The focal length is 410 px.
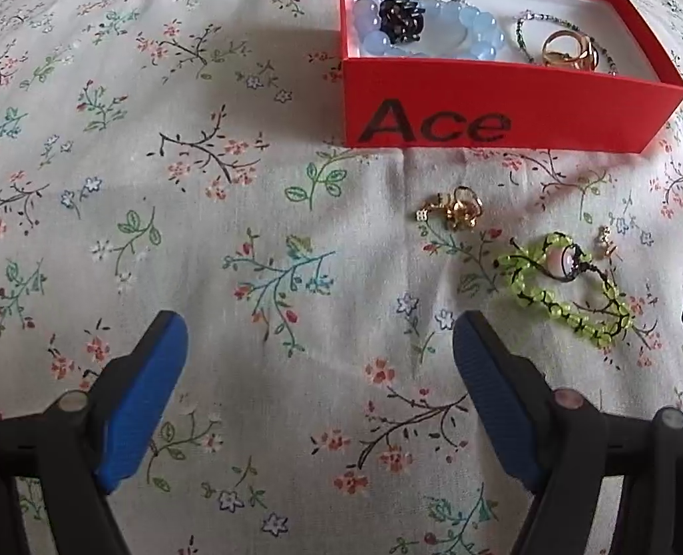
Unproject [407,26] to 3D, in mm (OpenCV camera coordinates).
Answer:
(31, -110, 156)

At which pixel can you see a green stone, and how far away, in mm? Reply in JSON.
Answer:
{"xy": [604, 330], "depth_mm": 154}

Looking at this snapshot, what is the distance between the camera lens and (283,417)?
146mm

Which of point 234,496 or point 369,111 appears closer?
point 234,496

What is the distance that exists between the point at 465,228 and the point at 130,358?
0.14 m

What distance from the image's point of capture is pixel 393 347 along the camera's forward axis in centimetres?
15.9

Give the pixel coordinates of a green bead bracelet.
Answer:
(567, 288)

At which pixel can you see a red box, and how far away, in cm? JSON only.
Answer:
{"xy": [502, 118], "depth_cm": 16.5}

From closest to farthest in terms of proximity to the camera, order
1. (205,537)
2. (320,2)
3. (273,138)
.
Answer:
(205,537) < (273,138) < (320,2)

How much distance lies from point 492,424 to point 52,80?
292 mm

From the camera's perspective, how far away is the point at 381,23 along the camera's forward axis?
160 millimetres

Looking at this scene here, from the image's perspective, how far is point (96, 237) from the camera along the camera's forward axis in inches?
6.39

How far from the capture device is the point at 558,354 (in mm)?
149

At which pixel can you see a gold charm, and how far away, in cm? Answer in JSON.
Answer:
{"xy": [455, 210], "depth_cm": 17.6}

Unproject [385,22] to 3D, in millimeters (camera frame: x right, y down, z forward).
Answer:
(22, -114, 159)

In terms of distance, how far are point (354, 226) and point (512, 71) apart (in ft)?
0.30

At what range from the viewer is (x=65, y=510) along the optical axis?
0.05 metres

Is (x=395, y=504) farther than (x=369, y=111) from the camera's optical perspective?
No

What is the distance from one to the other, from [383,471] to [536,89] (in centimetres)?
16.2

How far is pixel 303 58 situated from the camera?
0.20 metres

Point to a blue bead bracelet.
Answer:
[475,24]

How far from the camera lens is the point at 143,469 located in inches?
5.19
